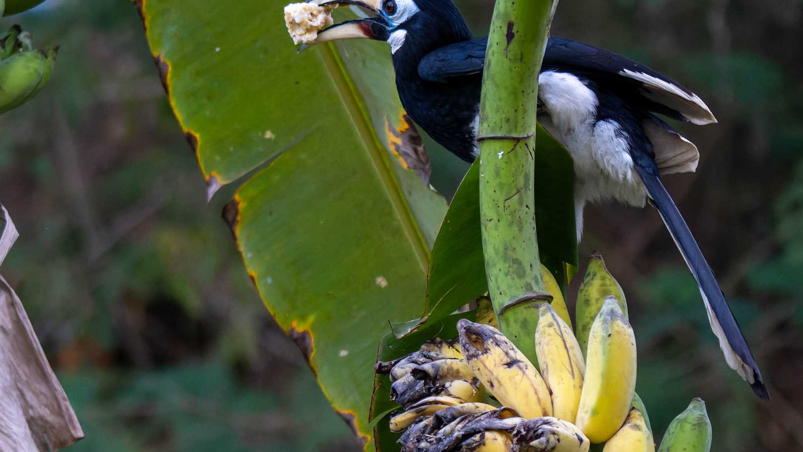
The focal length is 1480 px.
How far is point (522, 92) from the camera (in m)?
1.014
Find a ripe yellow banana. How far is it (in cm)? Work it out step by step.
Position in the image: (607, 373)
Endpoints: (600, 442), (616, 299)
Span in the image = √((616 - 600)² + (442 - 299)²) = 144 px
Real span ≈ 9.6 cm
Distance = focal length · real span / span in the image = 1480 · 9.6 / 144 = 98.7 cm
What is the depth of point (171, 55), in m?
1.431
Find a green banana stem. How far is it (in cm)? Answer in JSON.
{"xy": [518, 121], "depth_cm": 101.3}
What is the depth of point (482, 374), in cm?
98.4
